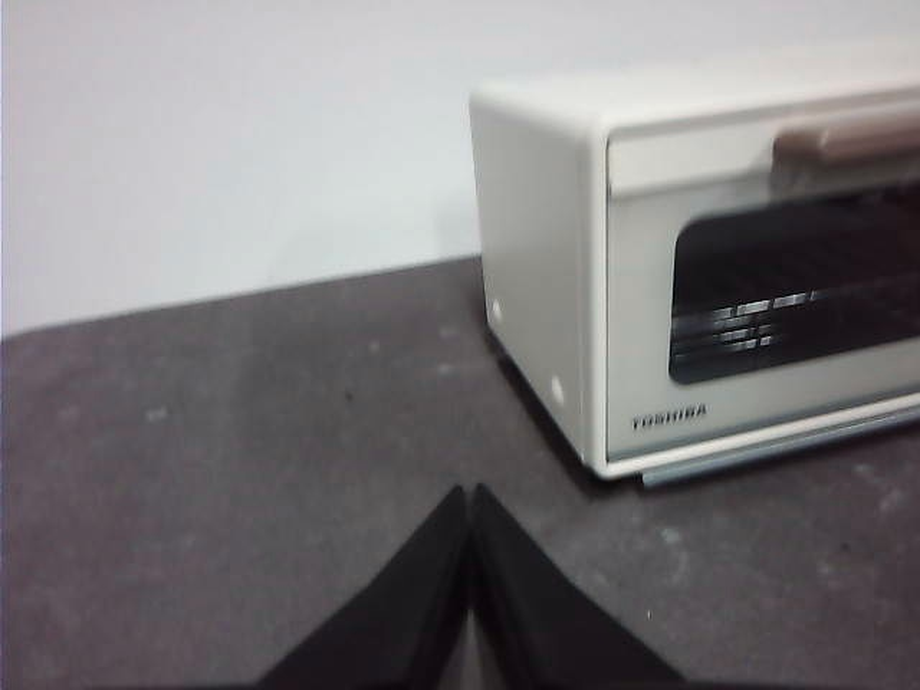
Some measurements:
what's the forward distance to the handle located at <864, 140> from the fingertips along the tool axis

6.4 inches

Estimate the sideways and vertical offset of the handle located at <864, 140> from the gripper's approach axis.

Right: 6.0 inches / up: 2.2 inches

